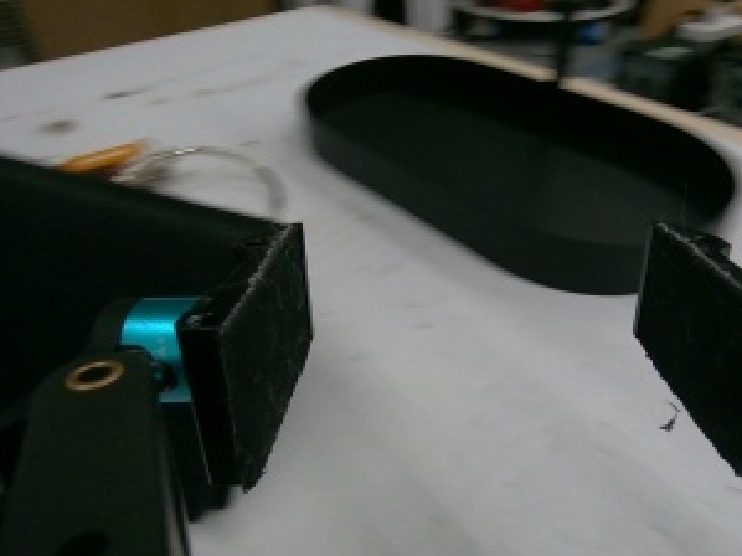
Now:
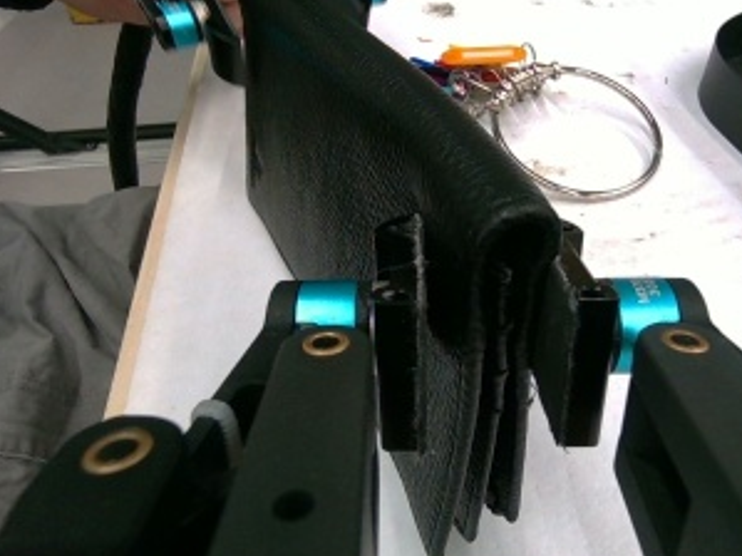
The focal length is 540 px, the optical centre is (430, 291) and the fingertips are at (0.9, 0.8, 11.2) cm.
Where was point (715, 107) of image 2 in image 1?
[327, 150]
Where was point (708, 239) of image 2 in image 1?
[328, 248]
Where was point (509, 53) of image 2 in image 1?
[126, 150]
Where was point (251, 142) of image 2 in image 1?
out of view
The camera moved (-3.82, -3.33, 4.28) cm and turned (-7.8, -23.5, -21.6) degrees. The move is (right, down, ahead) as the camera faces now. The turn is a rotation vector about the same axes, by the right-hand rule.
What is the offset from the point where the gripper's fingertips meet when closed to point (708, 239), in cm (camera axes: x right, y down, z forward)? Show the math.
In image 1: (328, 248)
Lens distortion: small
With the camera's turn undone = (328, 248) rotated by (7.8, 23.5, 21.6) degrees = (587, 179)
Shift in x = 587 - 708 = -121 px
Pixels from centre = 587 - 430 = 157 px
Depth = (focal length * move right - pixels from centre * move ahead) / shift = (540 * (-3.82) - 157 * 4.28) / (-121) = (-2062.8 - 671.96) / (-121) = -2734.76 / (-121) = 22.6 cm
Right of the camera = (x - centre x) * depth / focal length = (708 - 430) * 22.6 / 540 = 11.6 cm
Down from the camera = (y - centre y) * depth / focal length = (239 - 291) * 22.6 / 540 = -2.2 cm
Offset = (right, down, depth) - fingertips = (11.6, -2.2, 22.6) - (0.9, 0.8, 11.2) = (10.7, -3.0, 11.4) cm
Between the fingers? no
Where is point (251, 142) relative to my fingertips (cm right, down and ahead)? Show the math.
In image 1: out of view, so can't triangulate
Depth by eye ≈ 21.7 cm
Right of the camera = (x - centre x) * depth / focal length = (251 - 430) * 21.7 / 540 = -7.2 cm
Down from the camera = (y - centre y) * depth / focal length = (142 - 291) * 21.7 / 540 = -6.0 cm
Offset = (right, down, depth) - fingertips = (-7.2, -6.0, 21.7) - (0.9, 0.8, 11.2) = (-8.1, -6.8, 10.5) cm
Between the fingers? no
